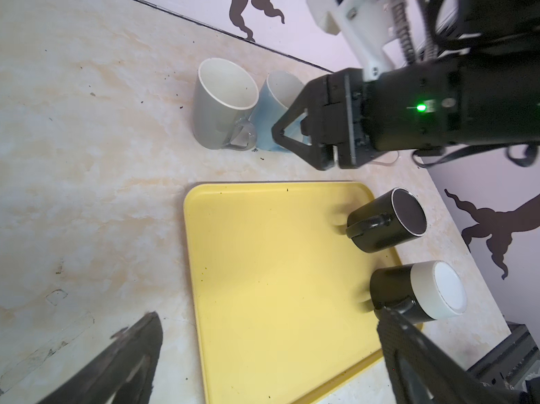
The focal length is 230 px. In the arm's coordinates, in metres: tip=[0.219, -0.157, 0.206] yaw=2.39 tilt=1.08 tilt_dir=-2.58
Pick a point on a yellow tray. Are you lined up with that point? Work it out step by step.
Yellow tray: at (287, 336)
Going straight down, the gripper lands at: (189, 340)
Offset right in the image ≈ 0.120 m
Offset up in the image ≈ 0.006 m
Image right, in the arm's axes = (cos(yaw), sin(yaw)) = (cos(2.39), sin(2.39)) = (-0.731, 0.683)
Image up, in the arm's axes = (-sin(yaw), cos(yaw)) = (-0.683, -0.731)
Move = offset right × image right + offset up × image up = 0.120 × (-0.731, 0.683) + 0.006 × (-0.683, -0.731) = (-0.092, 0.078) m
New position = tip + move = (0.219, -0.157) + (-0.092, 0.078) = (0.127, -0.079) m
Distance to move = √((-0.092)² + 0.078²) = 0.121 m
Lined up (within 0.02 m)? 0.121 ≥ 0.02, so no
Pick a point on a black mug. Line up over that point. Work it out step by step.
Black mug: at (388, 221)
Going straight down, the gripper lands at: (189, 340)
Offset right in the image ≈ 0.255 m
Offset up in the image ≈ 0.147 m
Image right, in the arm's axes = (cos(yaw), sin(yaw)) = (cos(2.39), sin(2.39)) = (-0.731, 0.683)
Image up, in the arm's axes = (-sin(yaw), cos(yaw)) = (-0.683, -0.731)
Move = offset right × image right + offset up × image up = 0.255 × (-0.731, 0.683) + 0.147 × (-0.683, -0.731) = (-0.287, 0.067) m
New position = tip + move = (0.219, -0.157) + (-0.287, 0.067) = (-0.068, -0.090) m
Distance to move = √((-0.287)² + 0.067²) = 0.295 m
Lined up to begin with (within 0.02 m)? 0.295 ≥ 0.02, so no
